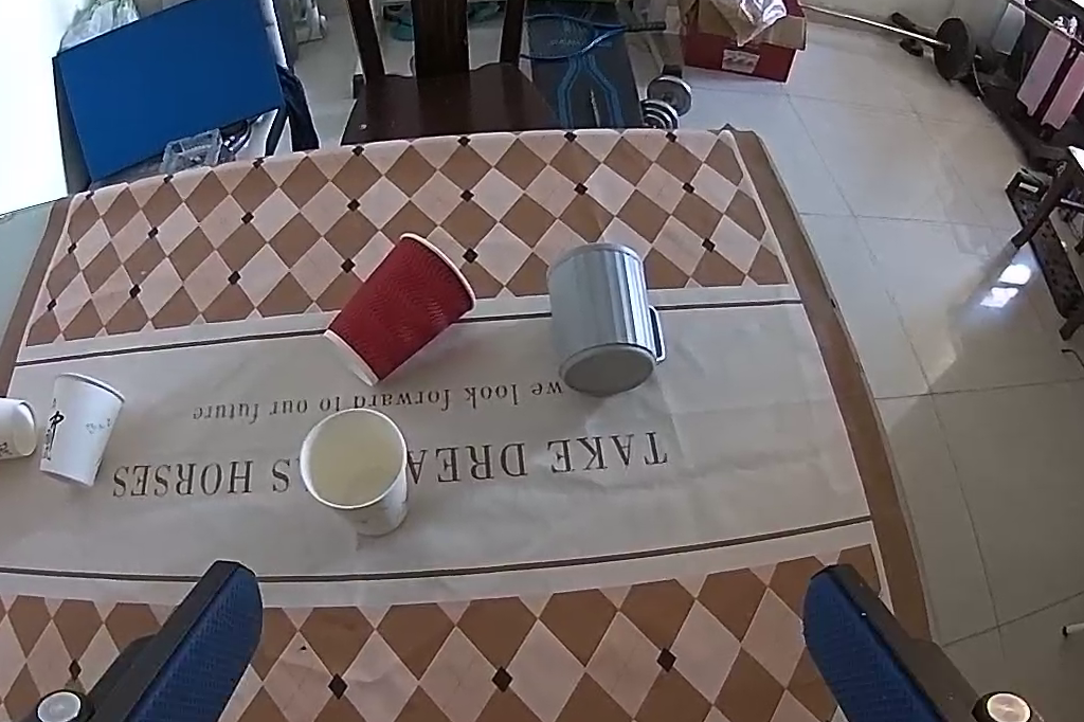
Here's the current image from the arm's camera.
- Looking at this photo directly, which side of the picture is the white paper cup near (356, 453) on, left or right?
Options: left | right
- left
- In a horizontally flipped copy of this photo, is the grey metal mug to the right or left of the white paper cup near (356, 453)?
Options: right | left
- left
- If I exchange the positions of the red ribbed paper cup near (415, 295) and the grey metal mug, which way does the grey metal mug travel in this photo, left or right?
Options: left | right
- left
